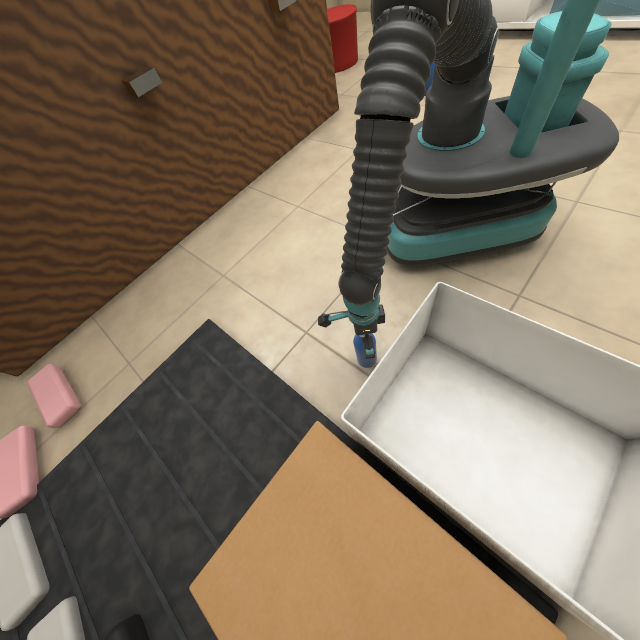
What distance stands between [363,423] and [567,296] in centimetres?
71.5

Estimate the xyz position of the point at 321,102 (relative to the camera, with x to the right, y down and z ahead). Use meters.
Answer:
(0.008, -1.230, 1.555)

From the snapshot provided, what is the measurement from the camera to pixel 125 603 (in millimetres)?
643

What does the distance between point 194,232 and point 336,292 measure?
83.1 centimetres

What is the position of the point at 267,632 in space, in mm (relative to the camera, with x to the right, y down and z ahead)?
(-81, 481, 423)

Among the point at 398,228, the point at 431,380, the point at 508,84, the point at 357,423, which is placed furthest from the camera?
the point at 508,84

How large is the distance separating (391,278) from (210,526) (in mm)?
896

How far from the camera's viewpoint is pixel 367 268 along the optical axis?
47.3 cm

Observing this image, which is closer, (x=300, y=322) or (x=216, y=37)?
(x=300, y=322)

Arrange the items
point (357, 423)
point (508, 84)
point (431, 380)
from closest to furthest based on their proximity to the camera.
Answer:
point (357, 423), point (431, 380), point (508, 84)

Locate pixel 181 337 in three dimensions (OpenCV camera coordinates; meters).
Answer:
(-0.520, 0.066, 1.033)

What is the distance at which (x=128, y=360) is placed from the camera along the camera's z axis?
40.48 inches

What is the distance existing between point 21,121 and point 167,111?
43.6 centimetres

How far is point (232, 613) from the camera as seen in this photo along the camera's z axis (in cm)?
44.2

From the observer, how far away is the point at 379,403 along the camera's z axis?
0.767 m

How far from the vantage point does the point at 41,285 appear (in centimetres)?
101.2

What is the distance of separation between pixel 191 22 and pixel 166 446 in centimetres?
143.9

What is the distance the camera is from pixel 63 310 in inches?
43.33

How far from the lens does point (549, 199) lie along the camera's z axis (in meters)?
0.808

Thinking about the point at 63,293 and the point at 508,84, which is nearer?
the point at 63,293

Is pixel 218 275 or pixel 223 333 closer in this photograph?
pixel 223 333

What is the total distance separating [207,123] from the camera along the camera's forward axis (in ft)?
3.835

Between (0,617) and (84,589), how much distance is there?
0.613 feet
